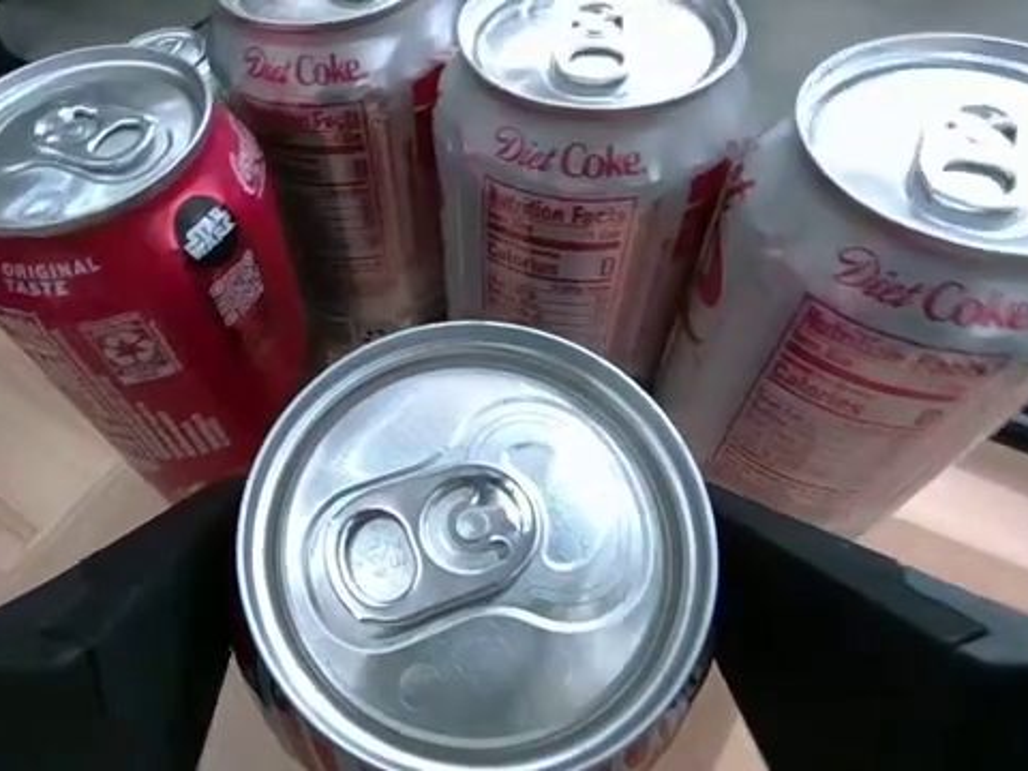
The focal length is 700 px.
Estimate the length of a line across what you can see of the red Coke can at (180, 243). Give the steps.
Actual span ≈ 5.8 cm
Opposite edges: (5, 331), (275, 196)
Span in the image = √((275 − 5)² + (331 − 196)²) = 302 px
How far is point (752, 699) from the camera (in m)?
0.09
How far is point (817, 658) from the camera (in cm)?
7.4
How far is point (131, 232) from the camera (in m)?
0.12
